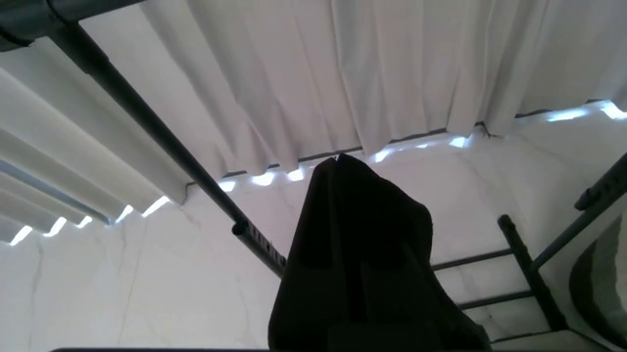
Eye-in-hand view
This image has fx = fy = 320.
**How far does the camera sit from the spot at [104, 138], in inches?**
Around 45.1 in.

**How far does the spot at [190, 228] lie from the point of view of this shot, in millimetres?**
Its depth is about 1451 mm.

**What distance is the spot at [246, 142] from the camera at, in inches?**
Depth: 53.9 in.

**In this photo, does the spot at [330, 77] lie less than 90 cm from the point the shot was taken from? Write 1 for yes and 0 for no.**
0

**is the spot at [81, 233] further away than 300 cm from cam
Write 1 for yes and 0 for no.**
0

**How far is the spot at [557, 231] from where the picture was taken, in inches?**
Its depth is about 44.0 in.

